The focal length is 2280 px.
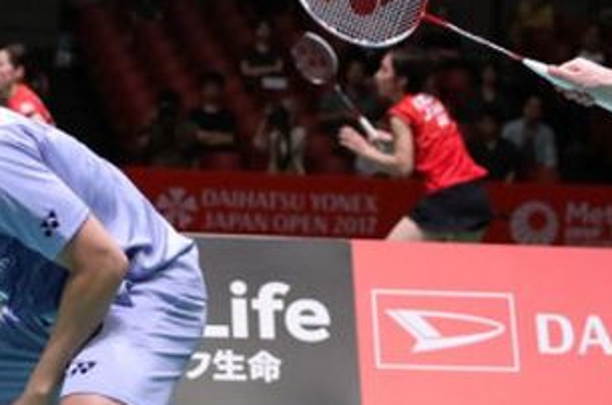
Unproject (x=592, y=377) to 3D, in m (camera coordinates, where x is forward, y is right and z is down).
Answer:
(9.56, 1.21, 0.74)

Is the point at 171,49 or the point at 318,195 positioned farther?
the point at 171,49

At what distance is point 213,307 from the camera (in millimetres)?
9514

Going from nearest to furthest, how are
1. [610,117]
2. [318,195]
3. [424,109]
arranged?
[424,109] < [318,195] < [610,117]

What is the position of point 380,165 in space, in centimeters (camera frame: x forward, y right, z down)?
(1122, 37, -18)

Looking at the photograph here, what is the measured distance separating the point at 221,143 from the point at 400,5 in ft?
29.6

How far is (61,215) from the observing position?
155 inches

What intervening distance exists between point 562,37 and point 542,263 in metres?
9.43

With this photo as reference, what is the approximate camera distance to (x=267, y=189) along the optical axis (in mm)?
15121

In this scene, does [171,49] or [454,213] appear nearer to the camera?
[454,213]

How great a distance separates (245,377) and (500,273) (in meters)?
1.17

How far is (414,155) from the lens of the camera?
11.4 meters

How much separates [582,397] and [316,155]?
719cm

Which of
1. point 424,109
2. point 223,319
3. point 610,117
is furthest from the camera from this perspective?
point 610,117

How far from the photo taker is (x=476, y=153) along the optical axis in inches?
609

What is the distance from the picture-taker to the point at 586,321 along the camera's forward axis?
961cm

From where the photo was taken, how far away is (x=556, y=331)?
31.4 ft

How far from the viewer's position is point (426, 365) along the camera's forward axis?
9.54 metres

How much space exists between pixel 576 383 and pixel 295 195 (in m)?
5.83

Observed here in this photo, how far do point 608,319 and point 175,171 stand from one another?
5892 millimetres

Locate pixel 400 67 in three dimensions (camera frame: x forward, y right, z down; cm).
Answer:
(1173, 49, -70)

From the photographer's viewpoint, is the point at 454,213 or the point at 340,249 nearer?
the point at 340,249

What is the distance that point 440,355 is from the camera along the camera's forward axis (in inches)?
376
